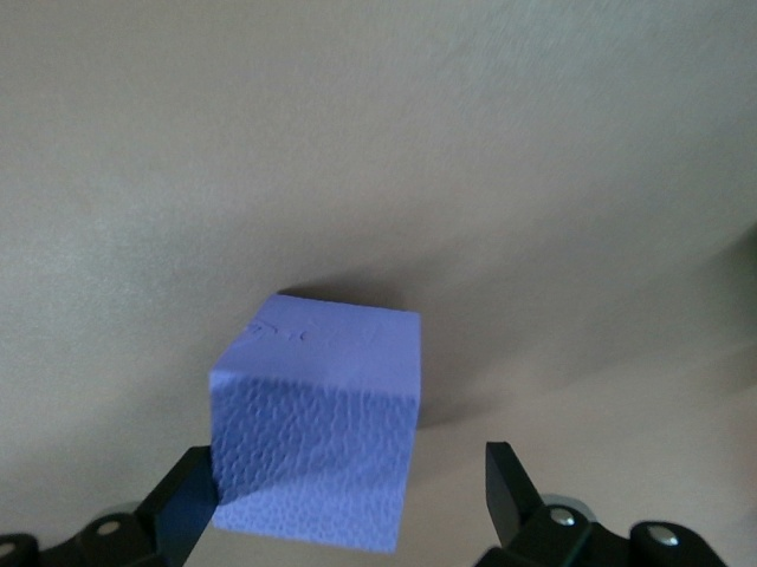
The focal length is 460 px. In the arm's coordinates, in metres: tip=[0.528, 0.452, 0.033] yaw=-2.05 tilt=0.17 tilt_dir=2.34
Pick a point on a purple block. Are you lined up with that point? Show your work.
Purple block: at (316, 384)
Where the gripper would land: (351, 451)
Gap right in the image ≈ -0.006 m
Gap up in the image ≈ 0.041 m
Image right, in the arm's axes = (cos(yaw), sin(yaw)) = (cos(-2.05), sin(-2.05)) = (-0.461, -0.887)
Image up, in the arm's axes = (-sin(yaw), cos(yaw)) = (0.887, -0.461)
Move = gap right × image right + gap up × image up = -0.006 × (-0.461, -0.887) + 0.041 × (0.887, -0.461) = (0.039, -0.014) m
Target = tip + move = (0.528, 0.452) + (0.039, -0.014) = (0.567, 0.438) m
Distance to move = √(0.039² + (-0.014)²) = 0.041 m
Lined up (within 0.02 m)? 0.041 ≥ 0.02, so no
